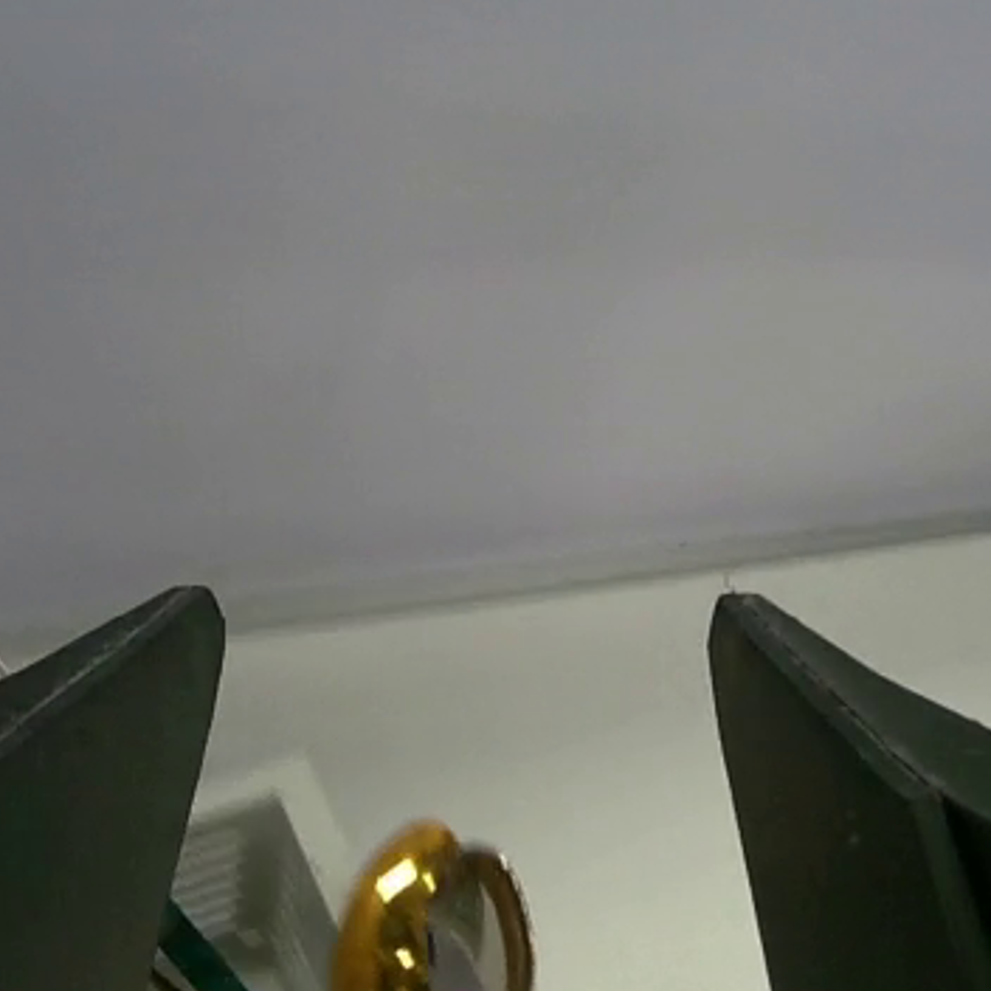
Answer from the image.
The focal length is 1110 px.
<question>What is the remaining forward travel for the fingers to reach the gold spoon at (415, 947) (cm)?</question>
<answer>Roughly 1.9cm.</answer>
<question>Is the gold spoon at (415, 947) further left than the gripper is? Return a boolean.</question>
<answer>True</answer>
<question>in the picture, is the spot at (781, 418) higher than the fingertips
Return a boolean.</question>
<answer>True.</answer>
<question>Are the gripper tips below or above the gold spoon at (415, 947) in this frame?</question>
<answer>Above.</answer>
